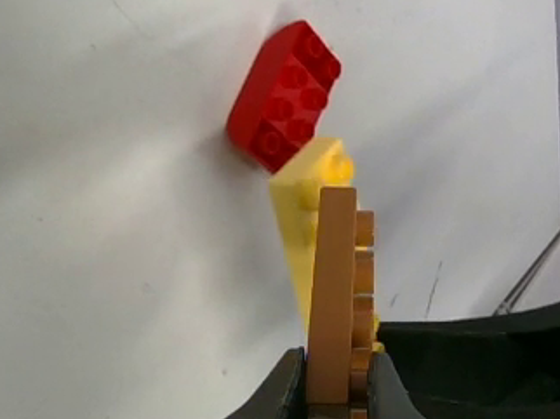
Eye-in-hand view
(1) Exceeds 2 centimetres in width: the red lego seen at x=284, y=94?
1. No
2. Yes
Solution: 2.
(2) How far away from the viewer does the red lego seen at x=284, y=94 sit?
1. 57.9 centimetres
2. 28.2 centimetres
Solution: 2.
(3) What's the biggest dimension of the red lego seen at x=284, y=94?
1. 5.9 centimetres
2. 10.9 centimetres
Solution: 1.
